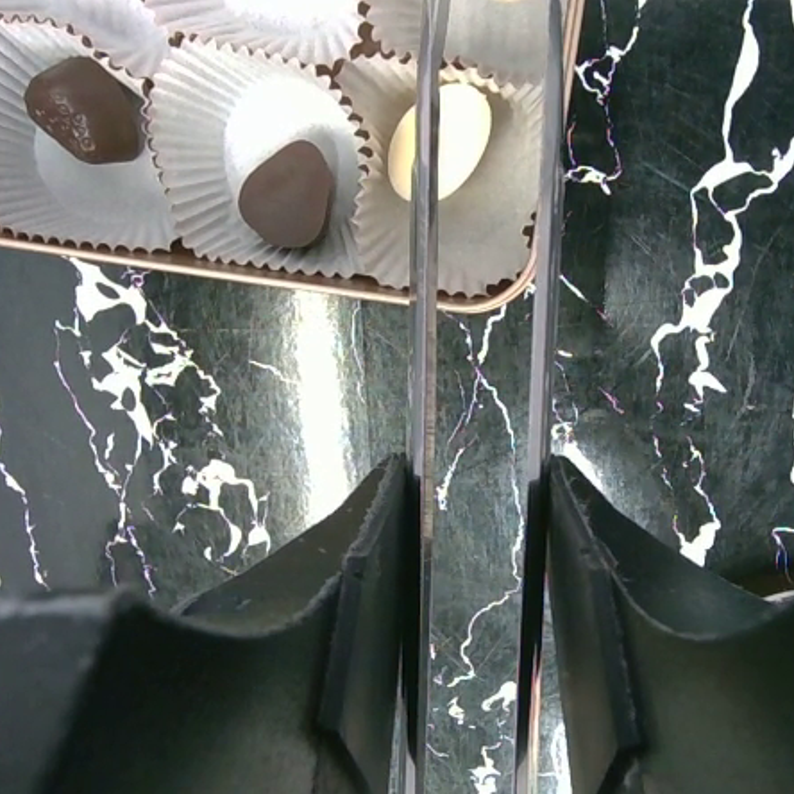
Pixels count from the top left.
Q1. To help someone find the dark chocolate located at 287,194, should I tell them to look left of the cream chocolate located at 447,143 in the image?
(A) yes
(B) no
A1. (A) yes

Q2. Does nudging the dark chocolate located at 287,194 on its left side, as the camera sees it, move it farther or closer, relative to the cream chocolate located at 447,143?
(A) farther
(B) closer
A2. (B) closer

